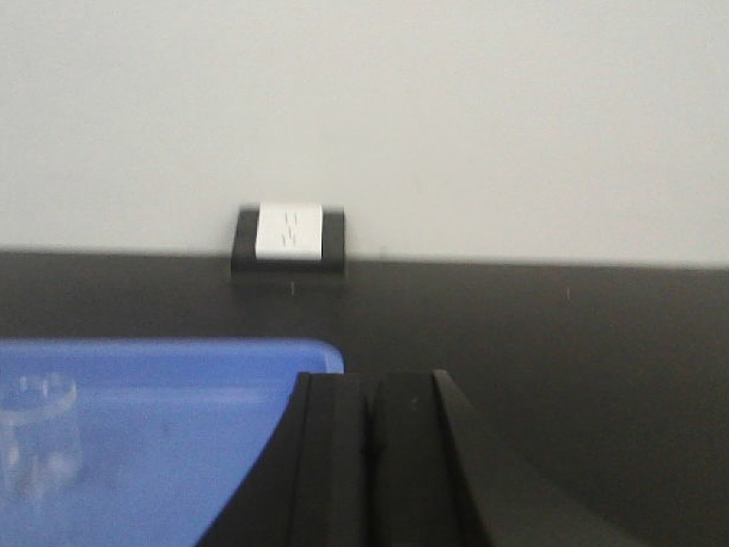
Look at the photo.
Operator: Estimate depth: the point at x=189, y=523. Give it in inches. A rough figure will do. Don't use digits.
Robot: fourteen inches
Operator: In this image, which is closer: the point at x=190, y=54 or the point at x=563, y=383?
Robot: the point at x=563, y=383
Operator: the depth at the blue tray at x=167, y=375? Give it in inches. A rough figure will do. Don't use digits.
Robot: twenty inches
